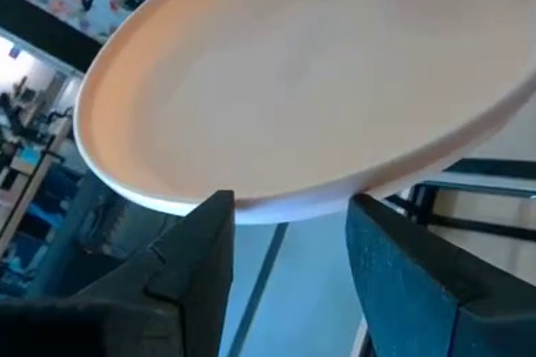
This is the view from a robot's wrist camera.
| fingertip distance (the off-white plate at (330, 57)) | 0.090 m. |
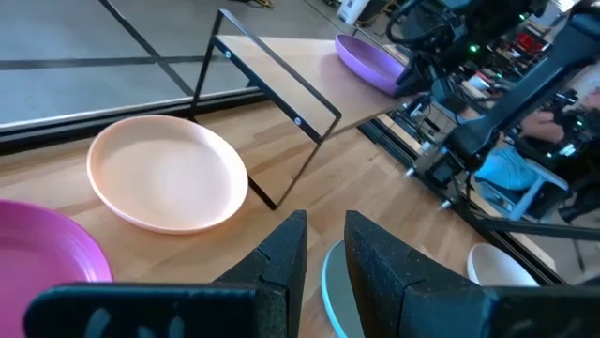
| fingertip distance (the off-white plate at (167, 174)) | 0.333 m. |
